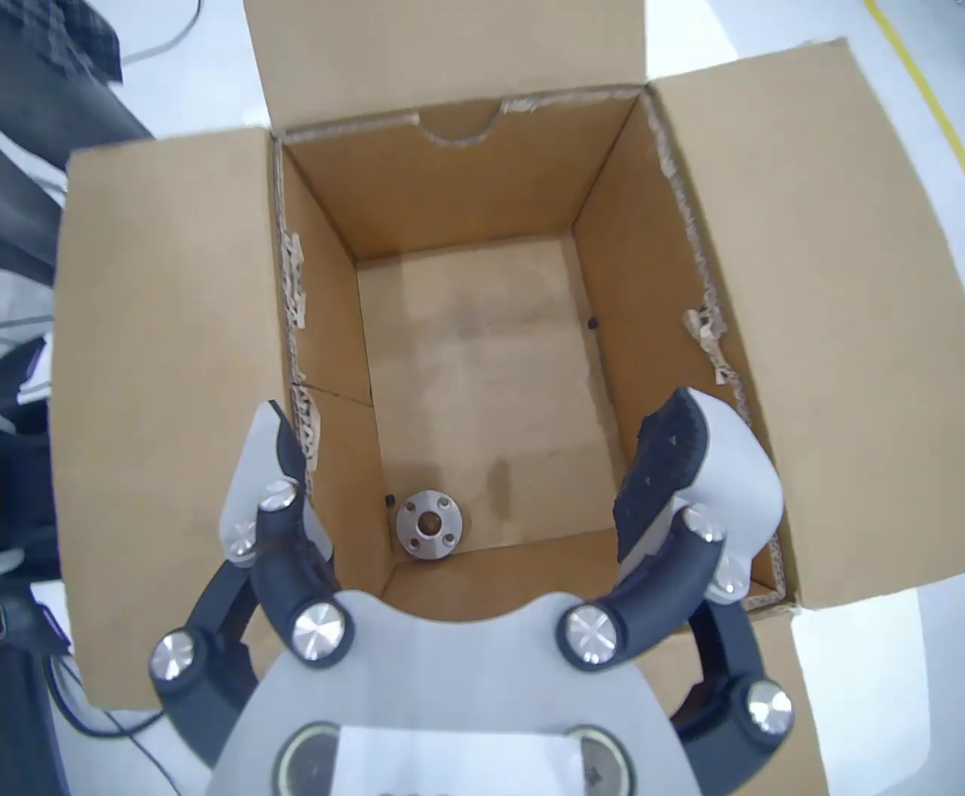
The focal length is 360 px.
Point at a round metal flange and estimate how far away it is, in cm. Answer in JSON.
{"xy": [430, 518], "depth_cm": 31.3}
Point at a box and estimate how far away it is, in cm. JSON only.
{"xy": [470, 181], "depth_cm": 26.7}
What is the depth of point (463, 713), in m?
0.050
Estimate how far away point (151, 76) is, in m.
0.402
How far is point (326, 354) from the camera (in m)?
0.232
